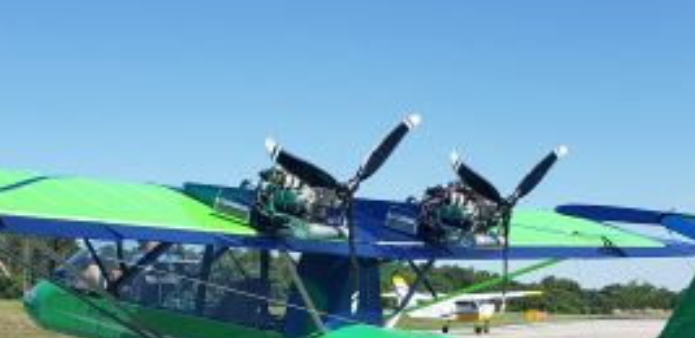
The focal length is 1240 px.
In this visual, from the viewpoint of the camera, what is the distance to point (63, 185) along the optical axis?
18.0 metres

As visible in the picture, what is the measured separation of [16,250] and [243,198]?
3.66m

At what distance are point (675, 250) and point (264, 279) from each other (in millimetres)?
7966

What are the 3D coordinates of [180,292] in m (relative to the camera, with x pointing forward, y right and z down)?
(19.07, -2.58, 1.92)

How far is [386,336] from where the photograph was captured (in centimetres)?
1742

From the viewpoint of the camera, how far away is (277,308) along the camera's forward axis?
18.5 m

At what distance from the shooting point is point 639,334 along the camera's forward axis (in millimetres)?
66020

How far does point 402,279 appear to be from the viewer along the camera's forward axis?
199 ft

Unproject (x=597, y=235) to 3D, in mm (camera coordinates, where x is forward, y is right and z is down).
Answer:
(23620, 4782, 1276)

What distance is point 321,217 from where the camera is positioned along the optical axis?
17996 millimetres

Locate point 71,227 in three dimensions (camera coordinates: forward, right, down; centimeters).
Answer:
(1577, -352, 75)

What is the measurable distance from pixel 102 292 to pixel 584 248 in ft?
28.6

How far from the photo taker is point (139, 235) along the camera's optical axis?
53.7 feet

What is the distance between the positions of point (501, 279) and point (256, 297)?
12.4 feet

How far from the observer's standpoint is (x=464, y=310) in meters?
78.5

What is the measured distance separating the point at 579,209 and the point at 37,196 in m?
8.04

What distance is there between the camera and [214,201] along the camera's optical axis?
61.7 feet
